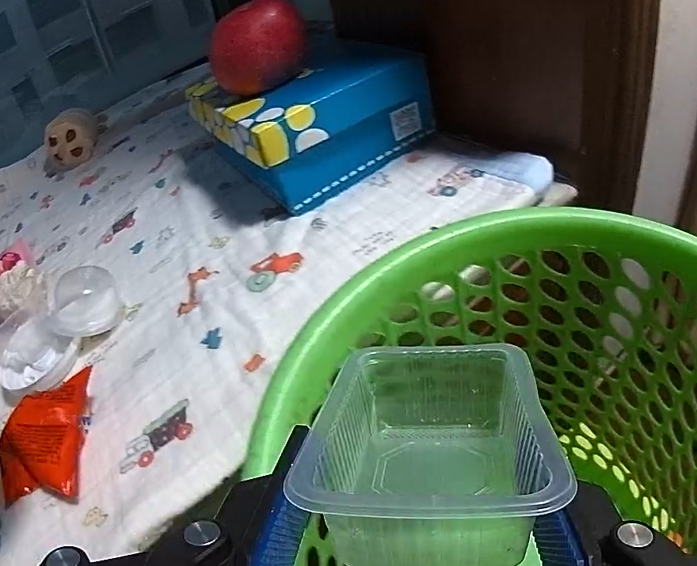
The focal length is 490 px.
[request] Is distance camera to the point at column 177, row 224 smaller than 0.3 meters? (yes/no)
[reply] No
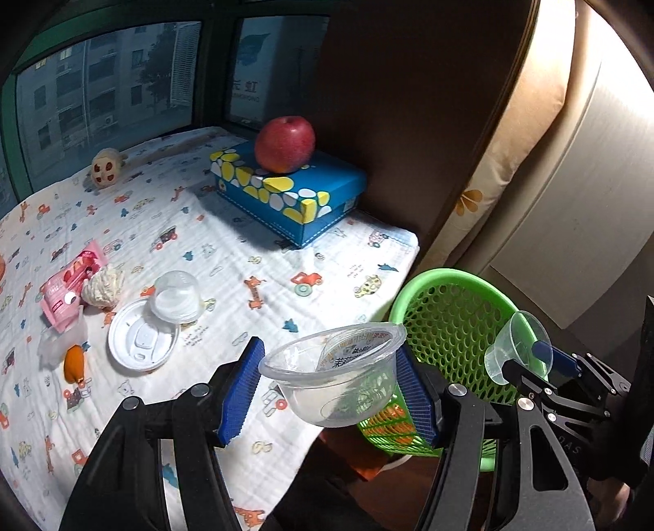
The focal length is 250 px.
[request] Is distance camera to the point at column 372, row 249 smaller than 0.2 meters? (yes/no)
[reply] No
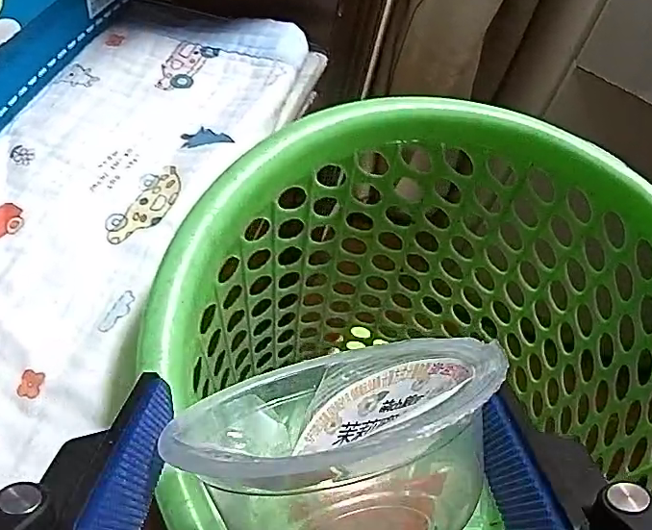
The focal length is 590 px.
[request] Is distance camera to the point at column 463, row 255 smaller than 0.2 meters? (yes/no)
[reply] No
